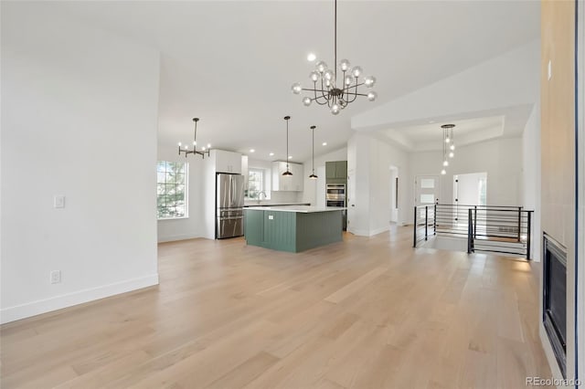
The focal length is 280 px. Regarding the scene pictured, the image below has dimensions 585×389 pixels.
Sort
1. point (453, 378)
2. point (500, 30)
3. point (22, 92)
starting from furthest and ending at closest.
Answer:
point (500, 30), point (22, 92), point (453, 378)

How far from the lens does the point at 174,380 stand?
181 centimetres

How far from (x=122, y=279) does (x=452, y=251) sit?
5.99 m

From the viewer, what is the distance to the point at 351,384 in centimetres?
177

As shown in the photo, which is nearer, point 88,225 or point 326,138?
point 88,225

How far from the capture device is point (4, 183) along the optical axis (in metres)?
2.61

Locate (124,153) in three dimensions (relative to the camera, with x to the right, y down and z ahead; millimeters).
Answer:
(-2065, -501, 3430)

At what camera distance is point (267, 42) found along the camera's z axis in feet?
12.4

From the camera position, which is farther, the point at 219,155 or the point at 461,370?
the point at 219,155

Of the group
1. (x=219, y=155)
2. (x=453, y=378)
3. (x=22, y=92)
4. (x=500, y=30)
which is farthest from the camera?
(x=219, y=155)

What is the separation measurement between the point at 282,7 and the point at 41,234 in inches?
139

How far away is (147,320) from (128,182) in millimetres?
1703

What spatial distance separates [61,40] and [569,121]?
14.3 feet

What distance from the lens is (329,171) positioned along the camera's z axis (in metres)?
9.66

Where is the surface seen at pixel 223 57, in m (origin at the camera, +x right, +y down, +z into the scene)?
(-0.99, -1.96, 4.00)

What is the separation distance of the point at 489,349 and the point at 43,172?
438 cm

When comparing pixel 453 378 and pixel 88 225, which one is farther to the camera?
pixel 88 225

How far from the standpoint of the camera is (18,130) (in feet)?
8.79

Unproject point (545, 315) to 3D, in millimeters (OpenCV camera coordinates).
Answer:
(2064, 989, 2275)

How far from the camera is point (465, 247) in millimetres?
7582

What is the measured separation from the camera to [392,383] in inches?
70.2

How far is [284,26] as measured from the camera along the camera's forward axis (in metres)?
3.50

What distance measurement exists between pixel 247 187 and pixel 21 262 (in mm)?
6274
